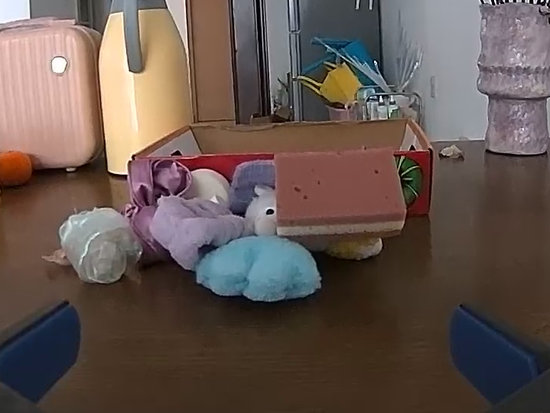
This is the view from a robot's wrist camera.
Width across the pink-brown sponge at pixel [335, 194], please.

9.9 centimetres

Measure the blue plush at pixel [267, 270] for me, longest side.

9.3 centimetres

